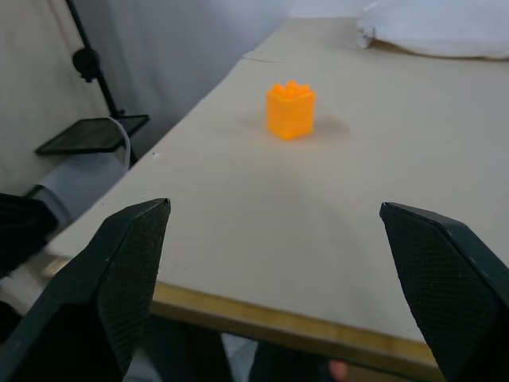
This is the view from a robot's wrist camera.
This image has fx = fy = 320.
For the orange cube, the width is 4.7 cm.
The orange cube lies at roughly 28.9 cm from the camera.
